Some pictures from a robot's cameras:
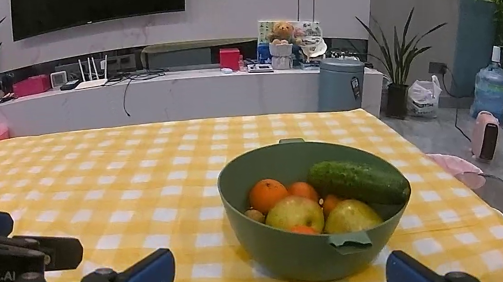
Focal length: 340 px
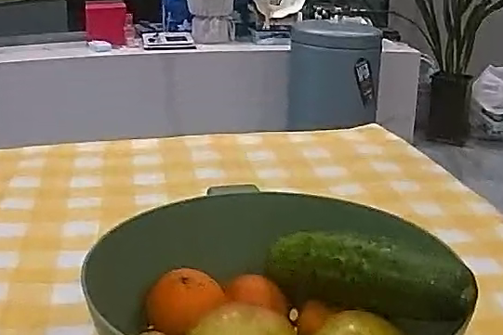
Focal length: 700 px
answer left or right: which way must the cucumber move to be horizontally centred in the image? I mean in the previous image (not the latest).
Left
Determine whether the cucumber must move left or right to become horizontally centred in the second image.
Left
